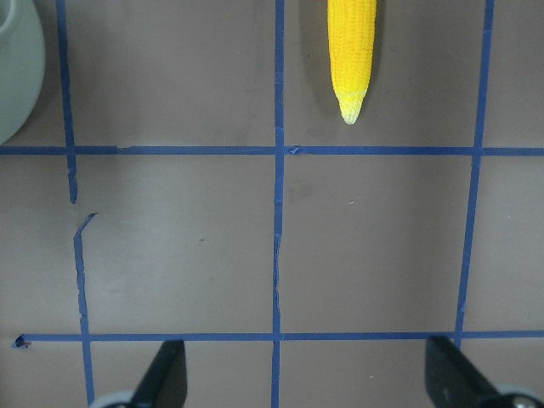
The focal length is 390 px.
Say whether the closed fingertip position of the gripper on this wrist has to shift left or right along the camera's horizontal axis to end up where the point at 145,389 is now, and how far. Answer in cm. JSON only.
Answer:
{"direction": "left", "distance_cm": 4.9}

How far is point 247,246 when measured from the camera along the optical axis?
1.600 feet

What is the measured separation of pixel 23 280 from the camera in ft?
1.606

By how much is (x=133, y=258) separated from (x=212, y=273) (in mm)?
99

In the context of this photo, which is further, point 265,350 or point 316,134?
point 265,350

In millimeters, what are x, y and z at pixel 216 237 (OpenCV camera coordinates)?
(-70, 40, 485)

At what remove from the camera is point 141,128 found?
0.458 metres

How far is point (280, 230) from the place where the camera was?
485 mm

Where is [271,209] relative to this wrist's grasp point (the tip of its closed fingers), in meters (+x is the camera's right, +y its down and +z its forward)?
(-0.014, -0.053, 0.319)

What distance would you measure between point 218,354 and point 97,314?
0.162 m

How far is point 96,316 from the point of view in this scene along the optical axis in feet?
1.641

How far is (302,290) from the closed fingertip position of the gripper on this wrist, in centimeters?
34.4

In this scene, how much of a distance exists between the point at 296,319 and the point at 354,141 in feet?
0.771

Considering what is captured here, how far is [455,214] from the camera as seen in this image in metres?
0.486

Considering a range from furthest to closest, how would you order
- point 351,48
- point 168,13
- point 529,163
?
point 529,163 > point 168,13 > point 351,48

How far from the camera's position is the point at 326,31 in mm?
442

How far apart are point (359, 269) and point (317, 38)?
280 millimetres

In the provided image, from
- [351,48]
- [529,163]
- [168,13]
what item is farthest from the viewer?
[529,163]

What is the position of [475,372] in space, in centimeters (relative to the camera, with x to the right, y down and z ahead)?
(6.1, 5.0, 11.8)

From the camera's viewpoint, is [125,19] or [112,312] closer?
[125,19]

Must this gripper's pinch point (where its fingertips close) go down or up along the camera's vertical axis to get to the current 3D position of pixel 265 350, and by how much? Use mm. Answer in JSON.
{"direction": "down", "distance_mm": 132}

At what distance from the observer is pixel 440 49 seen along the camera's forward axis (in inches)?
17.65

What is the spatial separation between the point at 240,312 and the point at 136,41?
0.345m

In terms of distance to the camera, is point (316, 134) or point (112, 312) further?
point (112, 312)

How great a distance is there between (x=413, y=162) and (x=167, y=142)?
292 millimetres

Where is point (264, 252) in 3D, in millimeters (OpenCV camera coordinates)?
(-10, 59, 490)

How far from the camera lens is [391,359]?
0.521 metres
